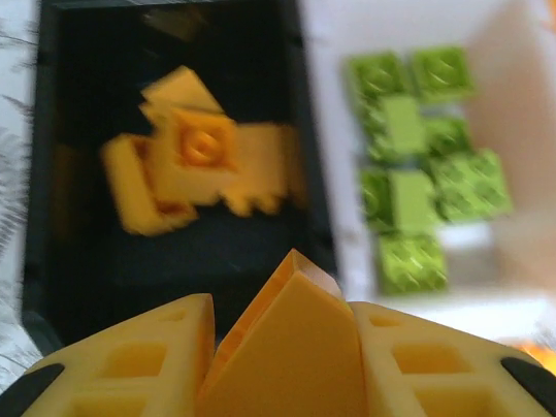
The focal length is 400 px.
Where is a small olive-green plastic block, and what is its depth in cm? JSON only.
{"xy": [471, 189], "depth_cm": 21.2}
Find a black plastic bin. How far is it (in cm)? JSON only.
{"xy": [93, 275], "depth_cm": 18.4}
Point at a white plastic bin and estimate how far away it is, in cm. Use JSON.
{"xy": [524, 267], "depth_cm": 22.0}
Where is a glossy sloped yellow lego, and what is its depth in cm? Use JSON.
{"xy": [288, 359], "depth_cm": 7.4}
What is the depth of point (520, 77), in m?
0.204
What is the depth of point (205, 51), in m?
0.213
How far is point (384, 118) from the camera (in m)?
0.222
